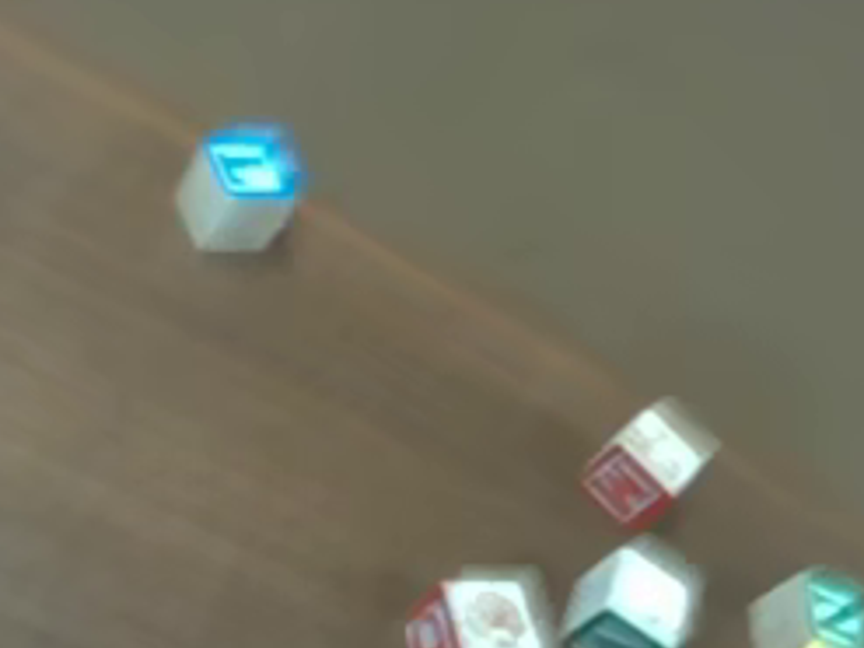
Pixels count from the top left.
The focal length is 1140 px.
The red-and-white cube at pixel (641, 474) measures 3.3 cm across.
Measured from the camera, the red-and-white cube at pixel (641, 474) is 43.2 cm away.
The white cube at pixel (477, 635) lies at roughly 34.9 cm from the camera.
